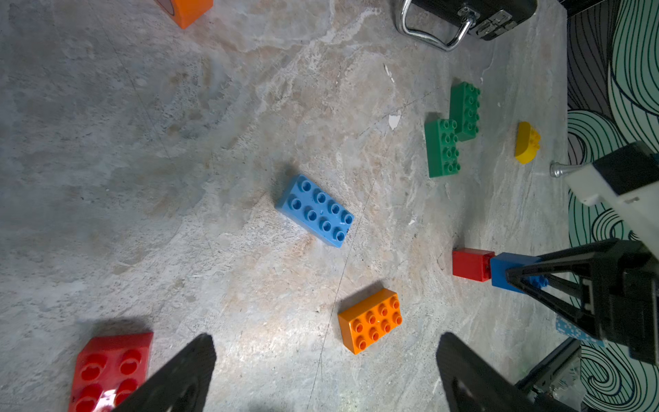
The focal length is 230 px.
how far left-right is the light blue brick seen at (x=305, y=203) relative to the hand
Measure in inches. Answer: left: 0.6 in
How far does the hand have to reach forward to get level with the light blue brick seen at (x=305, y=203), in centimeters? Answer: ~10.8 cm
